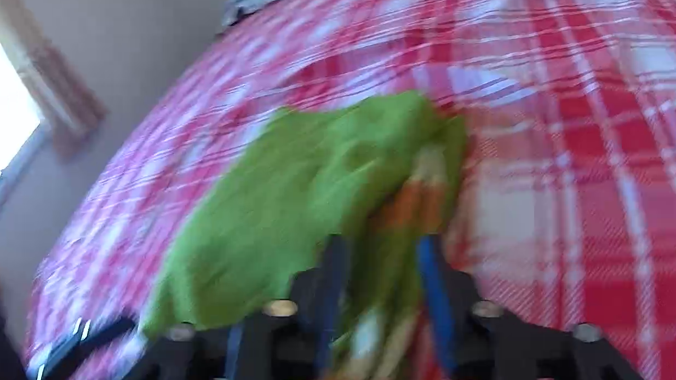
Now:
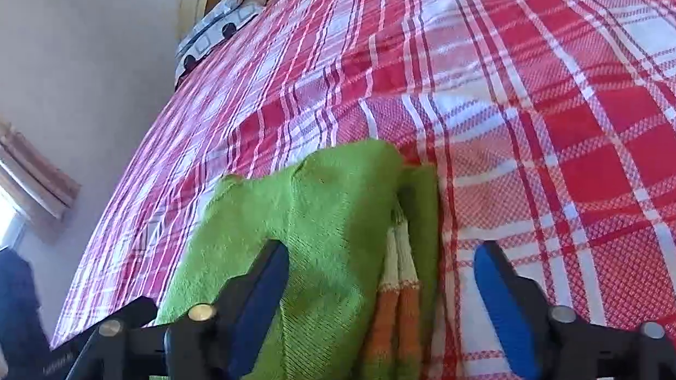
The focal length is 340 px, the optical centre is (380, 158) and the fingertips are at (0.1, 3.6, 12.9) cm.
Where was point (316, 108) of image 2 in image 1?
[371, 67]
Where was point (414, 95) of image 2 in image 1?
[459, 68]
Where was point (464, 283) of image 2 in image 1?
[476, 196]
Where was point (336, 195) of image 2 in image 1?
[380, 131]
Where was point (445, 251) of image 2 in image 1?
[465, 175]
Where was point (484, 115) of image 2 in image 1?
[512, 89]
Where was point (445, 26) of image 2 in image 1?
[493, 22]
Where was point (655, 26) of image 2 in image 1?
[657, 53]
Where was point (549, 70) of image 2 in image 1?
[566, 68]
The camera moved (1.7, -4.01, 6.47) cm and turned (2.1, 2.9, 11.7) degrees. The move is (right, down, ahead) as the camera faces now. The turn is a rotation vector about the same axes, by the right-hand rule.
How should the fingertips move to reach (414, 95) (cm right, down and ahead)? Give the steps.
Same point in image 1: (459, 68)
Lens distortion: too large to triangulate
Depth by eye ≈ 25.9 cm
Right of the camera = (x - centre x) * depth / focal length = (414 - 380) * 25.9 / 340 = 2.6 cm
Down from the camera = (y - centre y) * depth / focal length = (95 - 158) * 25.9 / 340 = -4.8 cm
Offset = (right, down, depth) - fingertips = (2.6, -4.8, 25.9) - (0.1, 3.6, 12.9) = (2.5, -8.4, 13.0) cm
Between the fingers? no
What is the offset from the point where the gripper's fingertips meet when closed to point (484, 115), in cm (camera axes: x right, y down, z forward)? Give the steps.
Same point in image 1: (512, 89)
Lens distortion: too large to triangulate
Depth by eye ≈ 21.3 cm
Right of the camera ≈ 6.8 cm
Down from the camera ≈ -2.8 cm
Offset = (right, down, depth) - fingertips = (6.8, -2.8, 21.3) - (0.1, 3.6, 12.9) = (6.7, -6.4, 8.4) cm
Between the fingers? no
